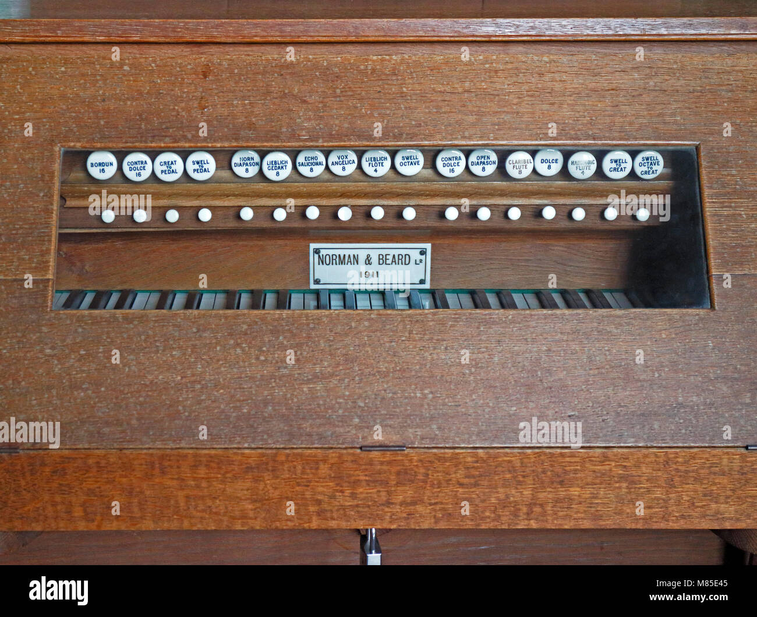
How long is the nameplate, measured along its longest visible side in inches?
Best guess, 4.9 inches.
